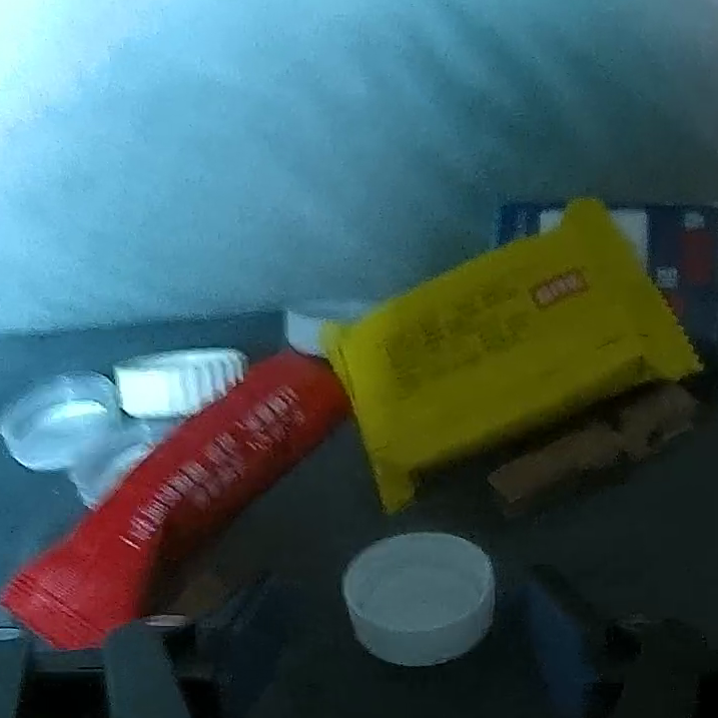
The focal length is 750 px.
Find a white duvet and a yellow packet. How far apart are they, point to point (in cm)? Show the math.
White duvet: at (239, 70), depth: about 22.5 cm
Yellow packet: at (551, 323), depth: about 21.9 cm
Offset across the image: about 13.0 cm
Depth offset = 22.5 - 21.9 = 0.6 cm
Straight-line distance = sqrt(offset across the image^2 + depth offset^2) = sqrt(13.0^2 + 0.6^2) = 13.0 cm
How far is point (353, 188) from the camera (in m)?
0.238
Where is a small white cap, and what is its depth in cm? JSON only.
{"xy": [178, 383], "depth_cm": 24.3}
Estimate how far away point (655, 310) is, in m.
0.213
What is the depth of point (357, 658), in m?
0.184
